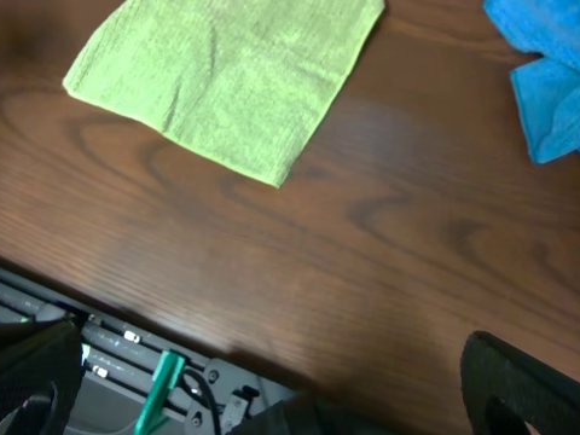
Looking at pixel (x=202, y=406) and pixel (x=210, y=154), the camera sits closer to pixel (x=202, y=406).
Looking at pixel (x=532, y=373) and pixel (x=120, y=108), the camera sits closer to pixel (x=532, y=373).
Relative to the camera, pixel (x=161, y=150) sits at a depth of 0.42m.
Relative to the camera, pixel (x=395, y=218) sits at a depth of 0.39m.
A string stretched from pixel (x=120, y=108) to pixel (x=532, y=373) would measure 0.45m.
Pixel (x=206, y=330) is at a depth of 0.37m.
